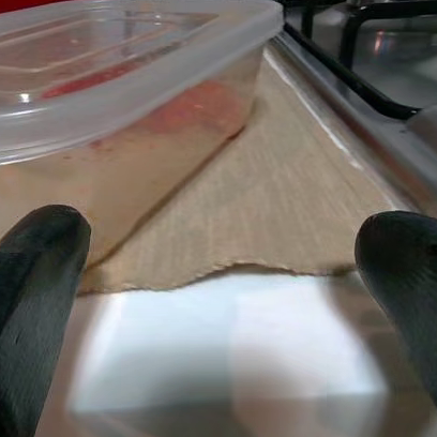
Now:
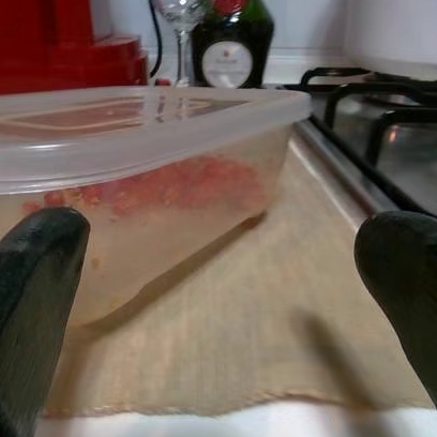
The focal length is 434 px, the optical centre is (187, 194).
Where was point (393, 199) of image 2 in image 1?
[368, 101]
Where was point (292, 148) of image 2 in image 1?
[266, 57]
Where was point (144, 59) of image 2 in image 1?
out of view
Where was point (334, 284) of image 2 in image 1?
[299, 177]
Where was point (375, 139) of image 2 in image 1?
[350, 40]
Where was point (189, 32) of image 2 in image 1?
out of view
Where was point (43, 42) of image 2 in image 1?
out of view
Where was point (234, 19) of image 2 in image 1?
out of view
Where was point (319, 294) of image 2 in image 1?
[284, 186]
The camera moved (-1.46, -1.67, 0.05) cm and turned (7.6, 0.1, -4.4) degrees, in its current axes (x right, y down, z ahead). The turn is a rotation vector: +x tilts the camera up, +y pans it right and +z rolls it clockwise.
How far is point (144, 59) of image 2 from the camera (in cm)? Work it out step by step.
In image 1: out of view, so can't triangulate
Depth by eye ≈ 47.5 cm
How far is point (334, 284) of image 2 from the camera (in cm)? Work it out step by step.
In image 1: (299, 177)
Lens distortion: small
Without the rotation = (299, 177) rotated by (-7.6, -0.1, 4.4) degrees = (298, 243)
Disparity in y = 243 - 284 = -41 px
Pixels from centre = 243 - 194 = 49 px
Depth = (focal length × move down - pixels from centre × move ahead) / disparity = (434 × (-1.67) - 49 × 0.05) / (-41) = (-724.78 - 2.45) / (-41) = -727.23 / (-41) = 17.7 cm
